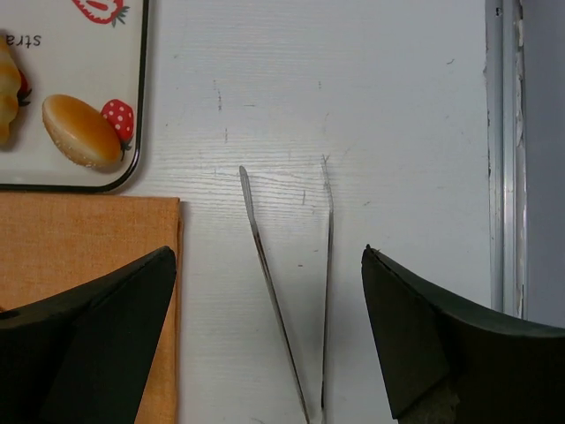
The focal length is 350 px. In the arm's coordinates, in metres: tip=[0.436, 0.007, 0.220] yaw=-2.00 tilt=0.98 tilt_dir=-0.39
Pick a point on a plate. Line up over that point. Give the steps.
Plate: pixel (75, 50)
Where the gripper would land: (285, 251)
Error right in the image ~ -0.225 m
Error up in the image ~ 0.209 m
Image right, in the arm's axes = (cos(yaw), sin(yaw)) = (cos(-2.00), sin(-2.00)) = (-0.416, -0.909)
Image up, in the arm's axes = (-sin(yaw), cos(yaw)) = (0.909, -0.416)
Move = error right * image right + error up * image up = -0.225 * (-0.416, -0.909) + 0.209 * (0.909, -0.416) = (0.284, 0.118) m
Target = tip + move = (0.436, 0.007) + (0.284, 0.118) = (0.720, 0.125) m
Length of the move = sqrt(0.284**2 + 0.118**2) = 0.308 m
Lined up before the move (within 0.02 m)? 0.308 >= 0.02, so no
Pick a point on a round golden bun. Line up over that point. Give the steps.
Round golden bun: pixel (85, 137)
Where the gripper would land: (285, 251)
Error right in the image ~ -0.183 m
Error up in the image ~ 0.101 m
Image right, in the arm's axes = (cos(yaw), sin(yaw)) = (cos(-2.00), sin(-2.00)) = (-0.416, -0.909)
Image up, in the arm's axes = (-sin(yaw), cos(yaw)) = (0.909, -0.416)
Move = error right * image right + error up * image up = -0.183 * (-0.416, -0.909) + 0.101 * (0.909, -0.416) = (0.168, 0.124) m
Target = tip + move = (0.436, 0.007) + (0.168, 0.124) = (0.604, 0.131) m
Length of the move = sqrt(0.168**2 + 0.124**2) = 0.209 m
Lined up before the move (within 0.02 m)? 0.209 >= 0.02, so no
